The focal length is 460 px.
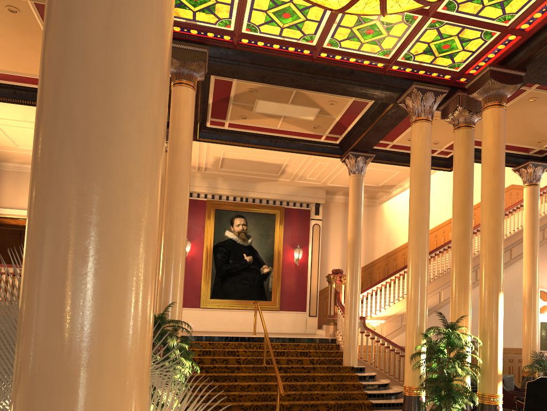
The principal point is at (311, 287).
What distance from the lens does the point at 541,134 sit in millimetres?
10310

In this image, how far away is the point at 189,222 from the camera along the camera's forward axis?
1469 cm

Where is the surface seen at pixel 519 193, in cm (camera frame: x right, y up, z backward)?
(812, 370, -1813)

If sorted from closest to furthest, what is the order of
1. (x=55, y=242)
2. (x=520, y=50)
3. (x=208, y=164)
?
(x=55, y=242), (x=520, y=50), (x=208, y=164)

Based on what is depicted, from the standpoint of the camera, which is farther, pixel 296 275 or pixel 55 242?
pixel 296 275

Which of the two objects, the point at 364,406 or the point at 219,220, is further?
the point at 219,220

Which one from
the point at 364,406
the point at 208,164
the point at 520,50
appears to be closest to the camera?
the point at 520,50

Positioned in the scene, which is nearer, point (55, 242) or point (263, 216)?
point (55, 242)

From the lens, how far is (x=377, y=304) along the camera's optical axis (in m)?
12.3

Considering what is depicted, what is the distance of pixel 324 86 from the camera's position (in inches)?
310

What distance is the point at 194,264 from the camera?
14.7 meters

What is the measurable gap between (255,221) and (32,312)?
46.7ft

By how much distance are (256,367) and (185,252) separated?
394 cm

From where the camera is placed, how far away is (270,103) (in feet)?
30.1

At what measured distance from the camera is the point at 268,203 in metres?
15.4

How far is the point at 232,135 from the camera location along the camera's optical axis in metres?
10.6

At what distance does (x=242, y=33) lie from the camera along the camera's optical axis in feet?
22.7

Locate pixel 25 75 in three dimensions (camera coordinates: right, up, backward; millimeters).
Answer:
(-5173, 3817, -8351)

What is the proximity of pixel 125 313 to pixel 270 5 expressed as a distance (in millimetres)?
6391

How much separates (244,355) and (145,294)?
9382 mm

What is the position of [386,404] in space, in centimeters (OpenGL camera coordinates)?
(159, -237, -945)

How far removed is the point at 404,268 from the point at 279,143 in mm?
4658

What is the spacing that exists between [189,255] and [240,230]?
5.86 ft
